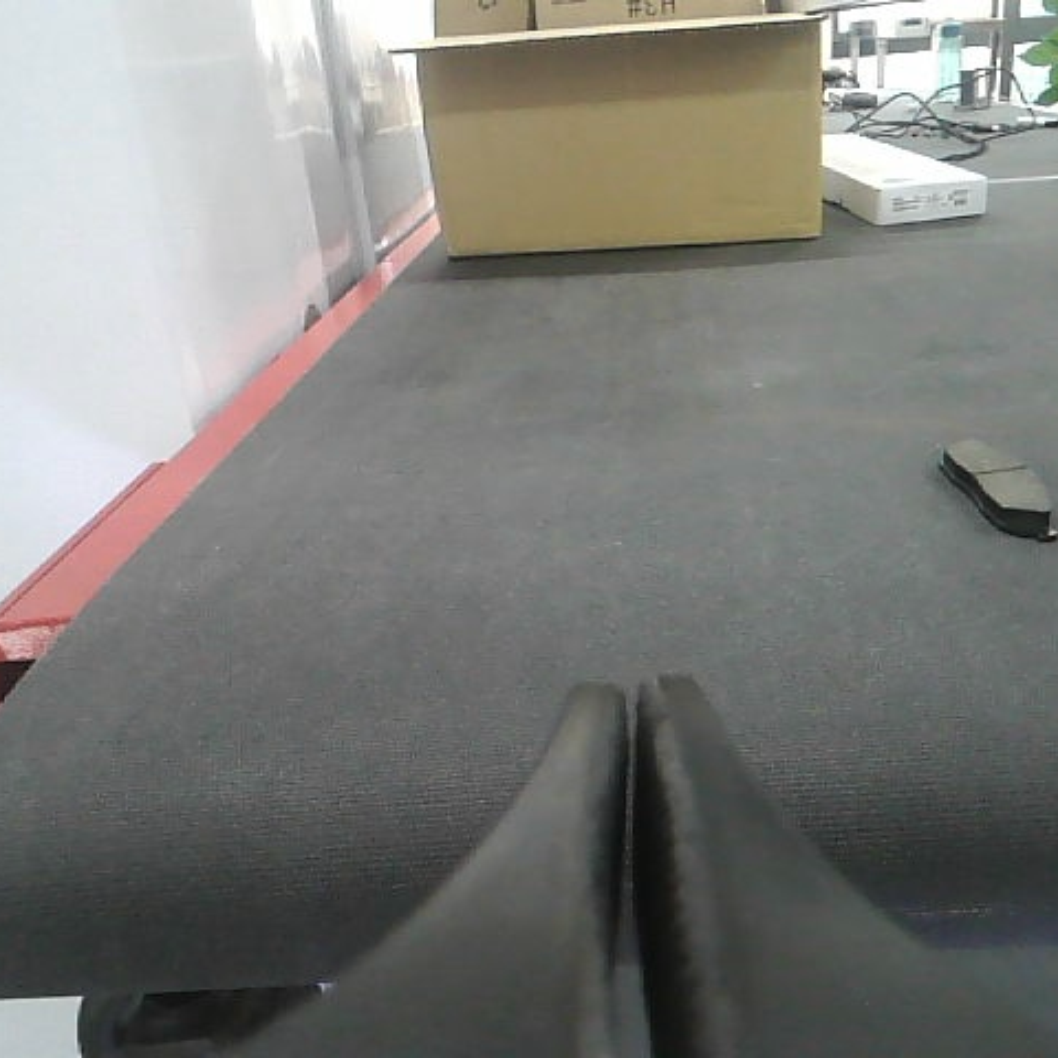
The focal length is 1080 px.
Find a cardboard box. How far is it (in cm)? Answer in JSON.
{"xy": [664, 133], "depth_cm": 125.6}
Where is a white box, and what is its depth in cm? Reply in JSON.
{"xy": [880, 181], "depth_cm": 137.8}
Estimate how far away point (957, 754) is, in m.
0.414
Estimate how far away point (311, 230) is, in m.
1.188
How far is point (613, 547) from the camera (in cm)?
57.4
